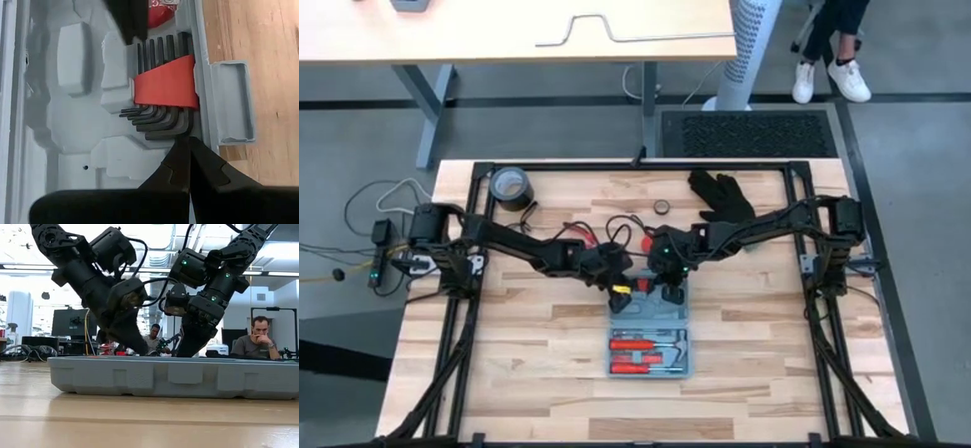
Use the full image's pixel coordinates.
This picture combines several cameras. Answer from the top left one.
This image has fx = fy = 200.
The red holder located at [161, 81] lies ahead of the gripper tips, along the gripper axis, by 1 centimeter.
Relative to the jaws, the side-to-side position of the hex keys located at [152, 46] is 2 centimeters left.
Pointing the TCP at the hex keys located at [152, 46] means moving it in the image up.
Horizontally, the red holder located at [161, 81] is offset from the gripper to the left.
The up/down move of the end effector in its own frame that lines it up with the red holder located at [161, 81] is 3 centimeters up.
